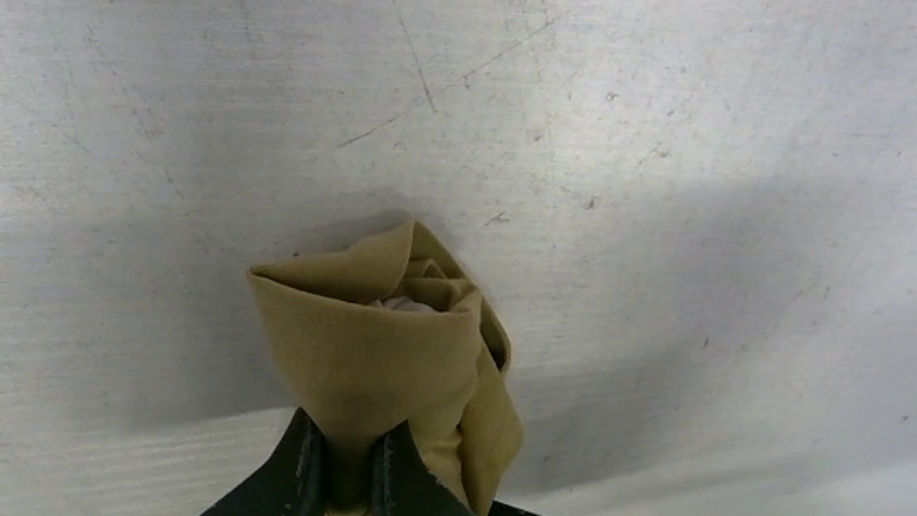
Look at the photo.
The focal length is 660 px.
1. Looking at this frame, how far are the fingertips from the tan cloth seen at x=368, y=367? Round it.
~3 cm.
